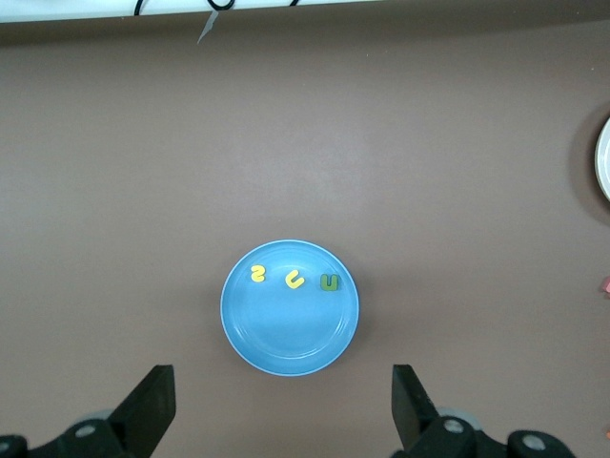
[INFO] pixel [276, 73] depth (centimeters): 53.9
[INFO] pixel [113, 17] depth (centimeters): 53.7
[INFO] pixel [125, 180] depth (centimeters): 54.7
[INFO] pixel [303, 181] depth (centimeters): 54.5
